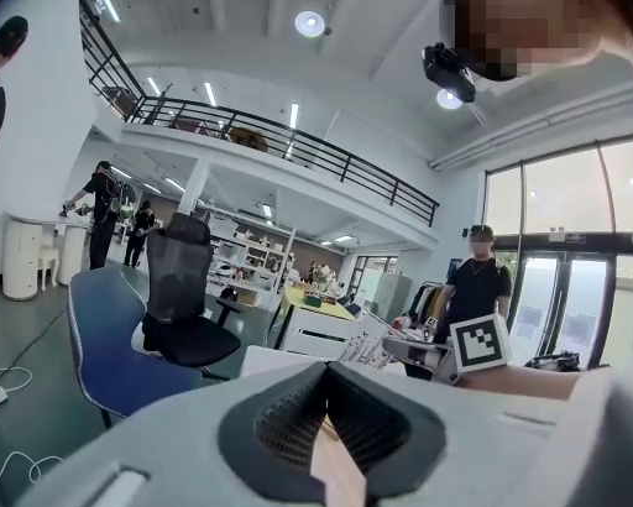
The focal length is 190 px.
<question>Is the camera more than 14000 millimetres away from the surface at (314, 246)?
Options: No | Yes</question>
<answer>No</answer>
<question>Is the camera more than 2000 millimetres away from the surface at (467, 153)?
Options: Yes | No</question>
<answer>Yes</answer>
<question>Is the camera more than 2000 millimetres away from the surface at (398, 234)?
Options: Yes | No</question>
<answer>Yes</answer>
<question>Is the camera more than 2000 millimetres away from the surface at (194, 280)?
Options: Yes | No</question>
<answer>No</answer>
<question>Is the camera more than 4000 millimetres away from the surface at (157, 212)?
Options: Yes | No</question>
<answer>Yes</answer>
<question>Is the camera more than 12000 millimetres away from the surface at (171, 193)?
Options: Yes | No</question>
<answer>No</answer>
